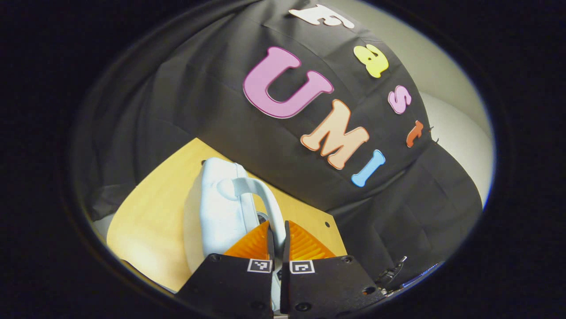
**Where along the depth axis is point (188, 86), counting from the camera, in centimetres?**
Around 44.4 centimetres.

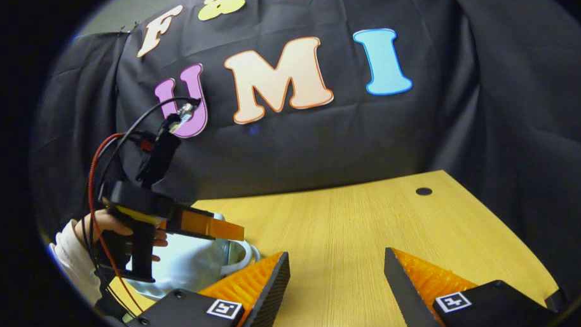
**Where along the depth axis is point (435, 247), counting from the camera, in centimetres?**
Around 32.3 centimetres.

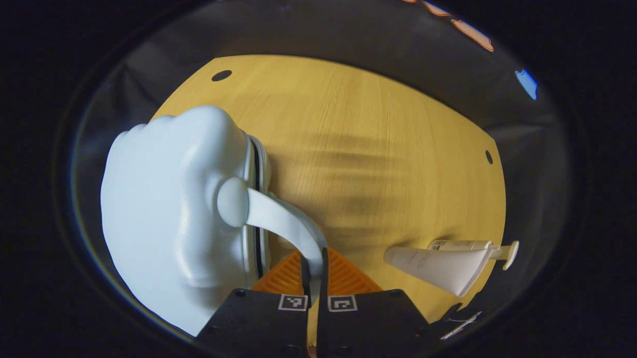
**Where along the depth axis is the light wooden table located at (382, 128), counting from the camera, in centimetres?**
Around 31.2 centimetres.

